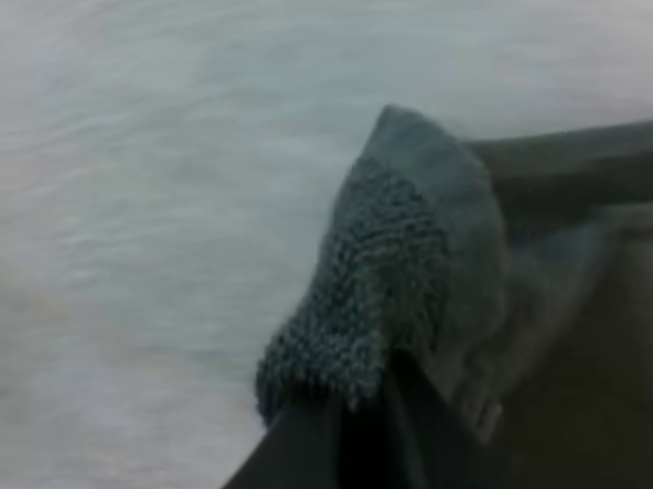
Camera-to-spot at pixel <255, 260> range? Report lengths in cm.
28.0

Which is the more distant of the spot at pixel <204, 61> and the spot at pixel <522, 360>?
spot at pixel <204, 61>

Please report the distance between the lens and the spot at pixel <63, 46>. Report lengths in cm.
31.2

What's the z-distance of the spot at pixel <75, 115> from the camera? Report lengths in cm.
30.5

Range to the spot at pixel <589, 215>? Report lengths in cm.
25.7

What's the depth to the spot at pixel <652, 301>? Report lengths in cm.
25.2

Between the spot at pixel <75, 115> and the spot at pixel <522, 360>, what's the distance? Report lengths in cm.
21.9

